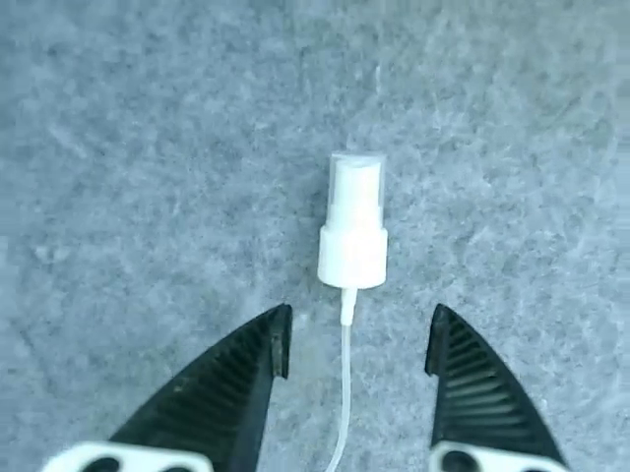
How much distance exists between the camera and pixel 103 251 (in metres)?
0.159

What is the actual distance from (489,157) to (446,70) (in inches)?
1.28

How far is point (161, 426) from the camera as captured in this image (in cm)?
8.2

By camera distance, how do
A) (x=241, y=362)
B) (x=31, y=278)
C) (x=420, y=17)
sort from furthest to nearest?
(x=31, y=278) > (x=420, y=17) > (x=241, y=362)

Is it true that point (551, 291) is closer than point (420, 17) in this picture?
No

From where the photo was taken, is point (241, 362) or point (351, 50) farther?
point (351, 50)

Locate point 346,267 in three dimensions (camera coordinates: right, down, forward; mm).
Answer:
(6, 10, 141)

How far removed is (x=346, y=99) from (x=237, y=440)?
10.7 cm

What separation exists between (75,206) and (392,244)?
0.366ft

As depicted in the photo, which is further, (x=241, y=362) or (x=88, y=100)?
(x=88, y=100)

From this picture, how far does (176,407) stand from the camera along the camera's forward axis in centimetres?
8.7

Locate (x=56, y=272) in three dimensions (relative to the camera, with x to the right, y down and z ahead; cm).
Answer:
(-9.7, 1.3, 16.1)

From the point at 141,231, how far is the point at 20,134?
50mm

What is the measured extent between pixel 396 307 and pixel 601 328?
7.8cm

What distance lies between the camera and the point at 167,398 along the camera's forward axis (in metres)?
0.088

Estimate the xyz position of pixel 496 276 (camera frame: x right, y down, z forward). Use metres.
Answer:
(0.062, 0.015, 0.162)

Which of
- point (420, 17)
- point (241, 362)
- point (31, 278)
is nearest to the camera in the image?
point (241, 362)

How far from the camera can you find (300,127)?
0.148m

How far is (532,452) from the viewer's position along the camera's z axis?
0.079 meters

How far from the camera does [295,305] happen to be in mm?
164

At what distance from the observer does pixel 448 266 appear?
161 mm

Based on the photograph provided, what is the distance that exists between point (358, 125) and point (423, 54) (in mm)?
30

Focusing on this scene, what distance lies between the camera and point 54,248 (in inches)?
6.23
